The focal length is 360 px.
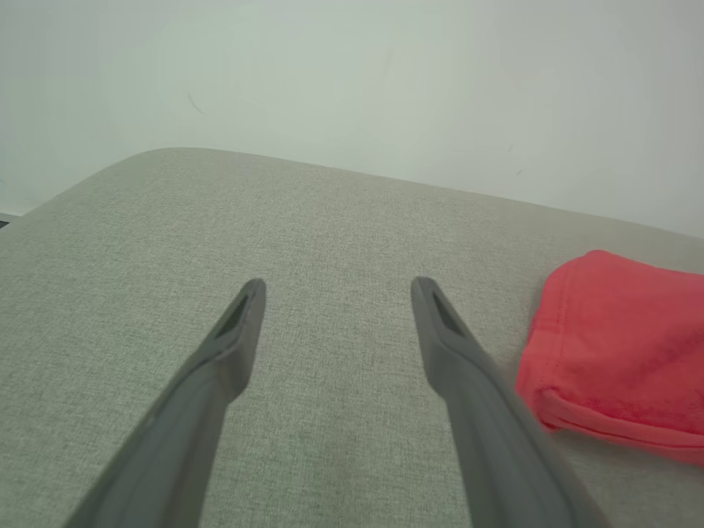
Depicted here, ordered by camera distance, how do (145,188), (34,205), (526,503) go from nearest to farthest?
(526,503)
(145,188)
(34,205)

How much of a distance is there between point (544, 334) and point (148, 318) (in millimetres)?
251

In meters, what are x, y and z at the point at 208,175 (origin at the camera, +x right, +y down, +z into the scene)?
(-0.163, -0.101, 0.398)

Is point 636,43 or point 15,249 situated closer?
point 15,249

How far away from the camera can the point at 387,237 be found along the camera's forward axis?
32.4cm

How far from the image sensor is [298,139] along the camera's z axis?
0.64 metres

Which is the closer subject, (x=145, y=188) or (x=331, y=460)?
(x=331, y=460)

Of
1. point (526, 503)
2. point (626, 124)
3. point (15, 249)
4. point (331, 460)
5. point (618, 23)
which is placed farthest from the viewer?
point (626, 124)

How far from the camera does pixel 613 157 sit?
0.63 m

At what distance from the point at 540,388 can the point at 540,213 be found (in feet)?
1.05

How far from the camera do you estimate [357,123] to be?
0.62 meters

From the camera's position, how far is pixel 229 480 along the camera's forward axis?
0.16 m

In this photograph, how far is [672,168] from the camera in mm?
633

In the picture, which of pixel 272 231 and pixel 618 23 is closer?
pixel 272 231

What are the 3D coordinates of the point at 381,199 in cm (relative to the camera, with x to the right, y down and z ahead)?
(3.3, -7.1, 39.8)

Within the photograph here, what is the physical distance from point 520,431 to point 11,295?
0.982ft

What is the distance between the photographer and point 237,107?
0.62m

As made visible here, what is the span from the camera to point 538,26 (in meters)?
0.54

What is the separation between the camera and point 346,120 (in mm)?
621

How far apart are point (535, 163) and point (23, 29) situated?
3.011 feet

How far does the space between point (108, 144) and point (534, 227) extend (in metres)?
0.74

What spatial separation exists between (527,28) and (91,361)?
2.231ft

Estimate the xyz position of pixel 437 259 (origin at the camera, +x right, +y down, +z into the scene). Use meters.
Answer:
(0.072, -0.004, 0.305)
